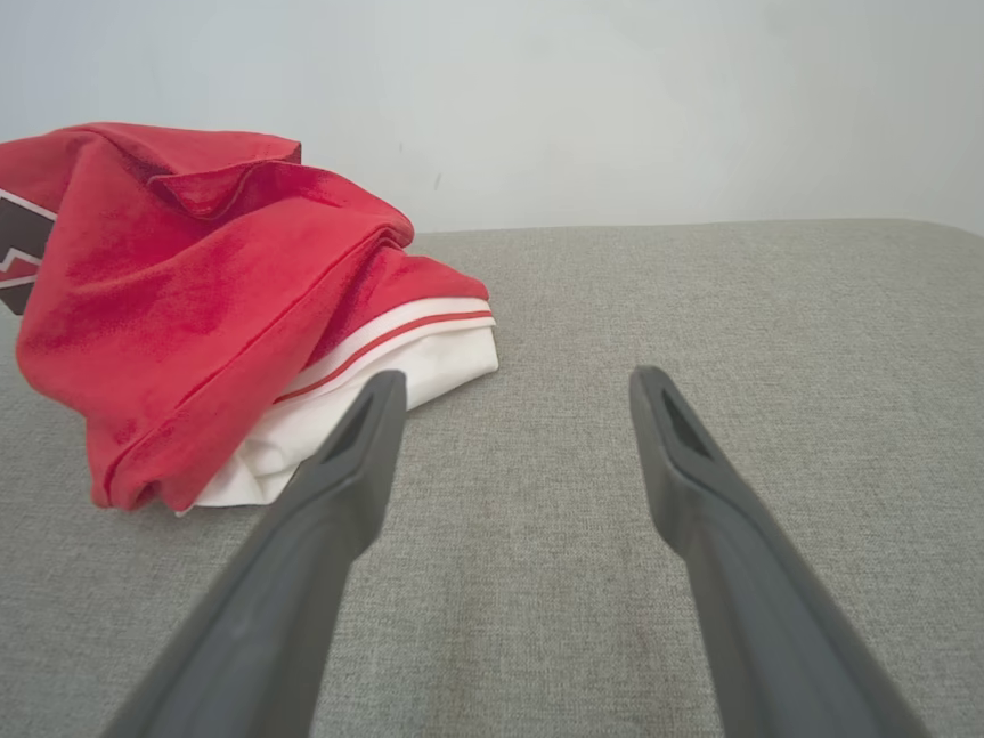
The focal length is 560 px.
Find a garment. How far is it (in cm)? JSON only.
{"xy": [214, 285], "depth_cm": 22.1}
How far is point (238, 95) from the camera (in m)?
0.553
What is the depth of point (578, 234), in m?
0.429
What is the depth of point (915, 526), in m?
0.196
